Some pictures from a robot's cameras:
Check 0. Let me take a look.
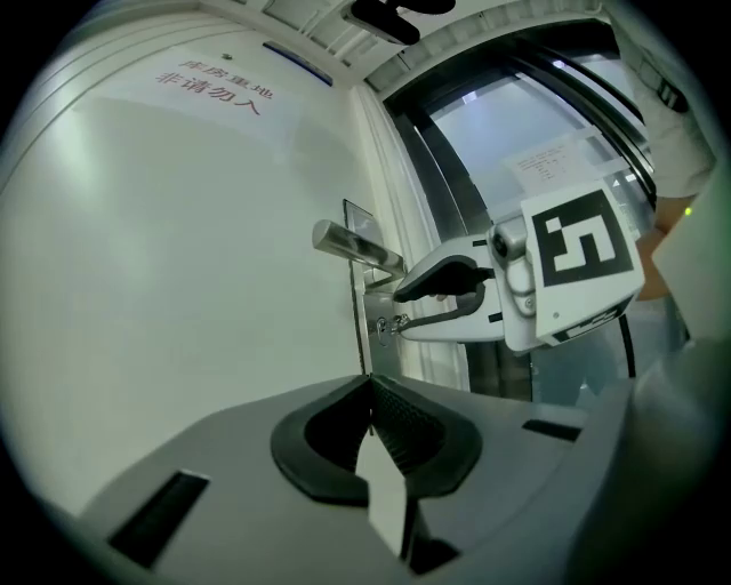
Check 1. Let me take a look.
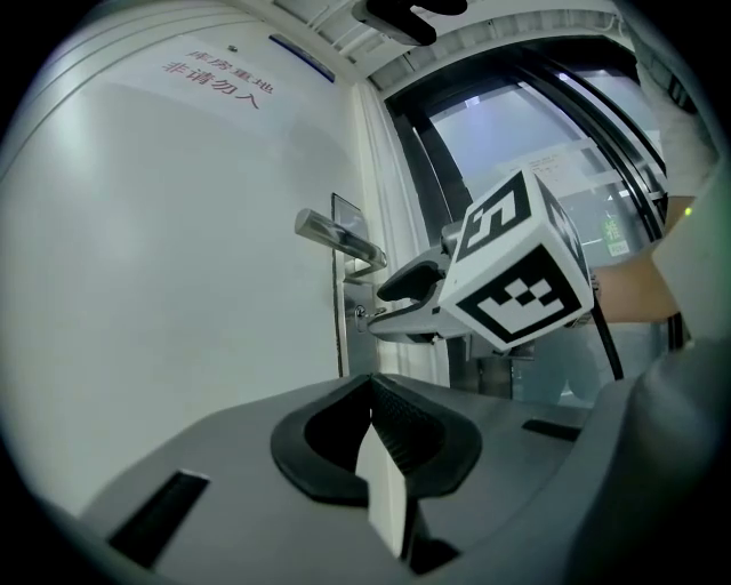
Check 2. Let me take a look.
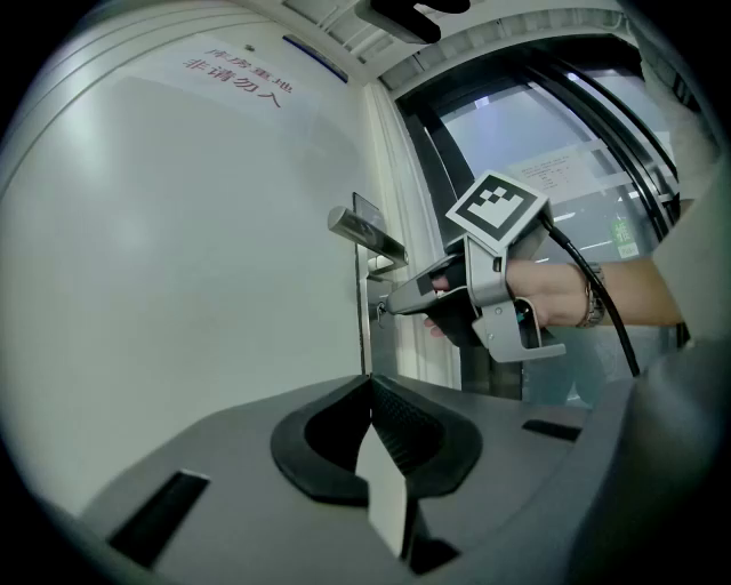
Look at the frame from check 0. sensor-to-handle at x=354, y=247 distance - 13.8 cm
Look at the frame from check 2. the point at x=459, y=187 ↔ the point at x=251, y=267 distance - 82.4 cm
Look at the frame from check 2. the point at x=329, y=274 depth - 19.9 cm
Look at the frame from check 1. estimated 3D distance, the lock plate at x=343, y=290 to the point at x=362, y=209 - 18.4 cm
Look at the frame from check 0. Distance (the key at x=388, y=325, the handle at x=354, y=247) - 13.2 cm
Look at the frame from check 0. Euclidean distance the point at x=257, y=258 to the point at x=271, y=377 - 10.2 cm
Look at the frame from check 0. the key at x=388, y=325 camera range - 23.3 cm
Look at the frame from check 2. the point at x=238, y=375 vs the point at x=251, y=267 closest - the point at x=238, y=375
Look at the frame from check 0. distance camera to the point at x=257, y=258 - 13.7 cm
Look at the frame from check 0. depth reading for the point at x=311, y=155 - 22.1 cm
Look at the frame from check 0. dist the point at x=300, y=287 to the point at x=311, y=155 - 21.6 cm
